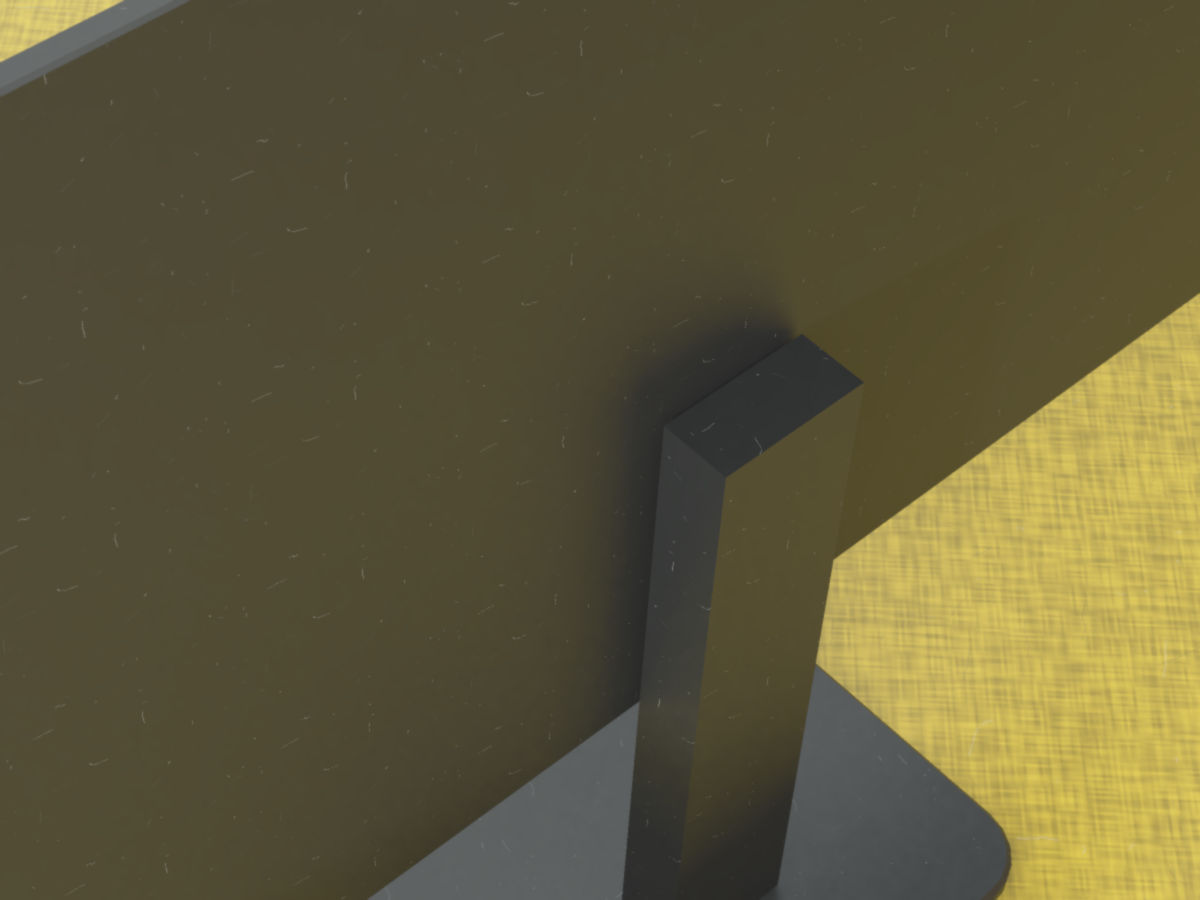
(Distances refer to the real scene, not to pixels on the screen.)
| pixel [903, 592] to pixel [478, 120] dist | 50.8 centimeters |
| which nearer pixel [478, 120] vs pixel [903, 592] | Pixel [478, 120] |
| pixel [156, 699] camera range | 65.0 centimeters |
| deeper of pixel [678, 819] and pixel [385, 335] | Pixel [678, 819] |
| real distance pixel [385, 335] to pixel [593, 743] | 40.3 centimeters |
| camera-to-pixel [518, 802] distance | 98.2 centimeters |
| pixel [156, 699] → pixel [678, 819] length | 26.3 centimeters |
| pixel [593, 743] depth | 100.1 centimeters |
